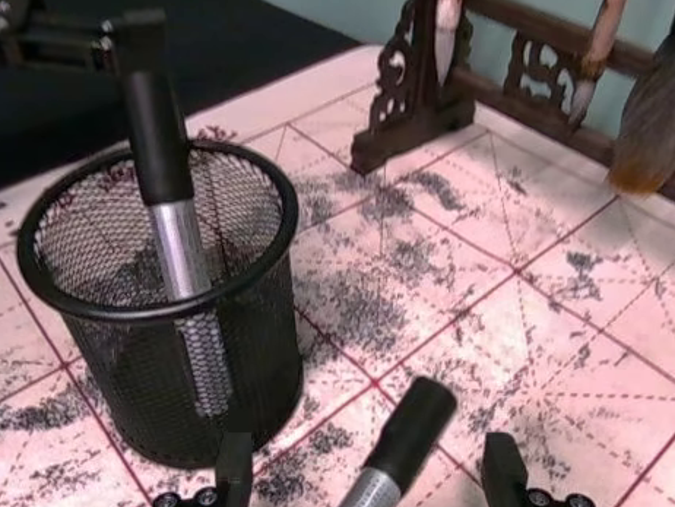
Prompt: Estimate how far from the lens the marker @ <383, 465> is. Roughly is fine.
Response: 20 cm.

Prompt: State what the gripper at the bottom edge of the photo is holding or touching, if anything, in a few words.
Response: Nothing; the fingers are open.

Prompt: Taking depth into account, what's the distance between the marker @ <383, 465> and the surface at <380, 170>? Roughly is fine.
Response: 20 cm.

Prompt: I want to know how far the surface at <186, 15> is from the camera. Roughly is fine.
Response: 54 cm.

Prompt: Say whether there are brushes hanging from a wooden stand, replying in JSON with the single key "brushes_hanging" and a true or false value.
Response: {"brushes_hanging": true}

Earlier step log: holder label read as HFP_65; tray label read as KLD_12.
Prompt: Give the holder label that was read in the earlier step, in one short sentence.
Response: The holder label was read as HFP_65.

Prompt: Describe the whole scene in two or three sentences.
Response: A black mesh cup stands on a pale surface marked with a red grid and dark speckles, with a black-and-silver cylindrical object inside it. Another black-and-silver cylindrical object is at the bottom of the view, near two dark gripper fingers. Behind them, brushes hang from a dark carved wooden stand.

